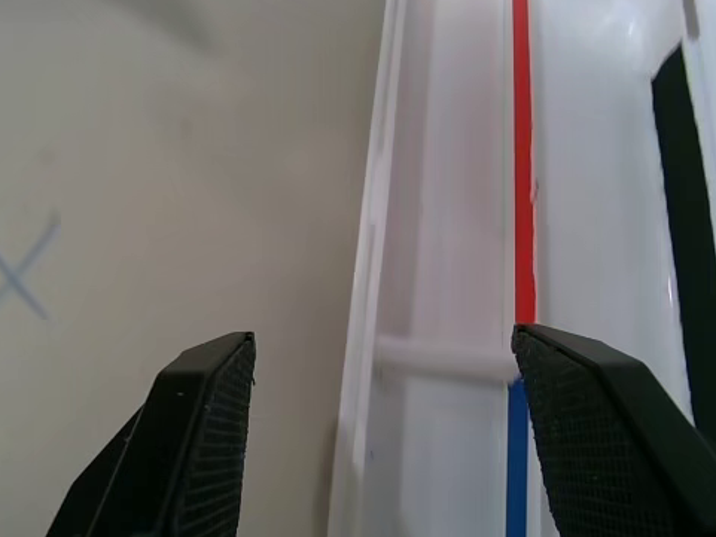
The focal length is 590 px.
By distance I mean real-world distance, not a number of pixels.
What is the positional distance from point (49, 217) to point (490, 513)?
0.133 m

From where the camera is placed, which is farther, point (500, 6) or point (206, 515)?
point (500, 6)

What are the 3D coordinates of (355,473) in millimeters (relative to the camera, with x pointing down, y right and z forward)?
(46, -1, 131)

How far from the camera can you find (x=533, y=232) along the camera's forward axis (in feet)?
0.547

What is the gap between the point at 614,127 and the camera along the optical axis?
184 mm

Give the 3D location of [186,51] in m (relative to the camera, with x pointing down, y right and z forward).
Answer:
(-0.066, -0.052, 0.178)

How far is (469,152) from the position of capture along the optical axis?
177 mm

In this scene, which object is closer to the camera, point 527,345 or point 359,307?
point 527,345

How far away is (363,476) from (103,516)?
0.266ft

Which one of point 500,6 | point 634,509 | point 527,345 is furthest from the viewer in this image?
point 500,6

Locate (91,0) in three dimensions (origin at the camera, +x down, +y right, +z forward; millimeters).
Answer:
(-82, -82, 180)

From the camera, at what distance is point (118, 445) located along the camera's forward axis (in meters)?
0.067

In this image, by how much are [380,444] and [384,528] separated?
19 millimetres

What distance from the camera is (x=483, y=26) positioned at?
0.652 feet

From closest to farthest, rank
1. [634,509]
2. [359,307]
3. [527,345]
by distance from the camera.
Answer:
[634,509] < [527,345] < [359,307]

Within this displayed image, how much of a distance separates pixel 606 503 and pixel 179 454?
1.99 inches

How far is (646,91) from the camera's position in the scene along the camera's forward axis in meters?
0.190

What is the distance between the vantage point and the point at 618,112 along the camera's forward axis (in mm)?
187

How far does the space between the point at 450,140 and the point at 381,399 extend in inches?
3.25

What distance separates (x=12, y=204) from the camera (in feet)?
0.496

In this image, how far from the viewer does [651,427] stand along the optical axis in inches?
2.55

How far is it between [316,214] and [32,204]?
75 millimetres

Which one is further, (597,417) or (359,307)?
(359,307)
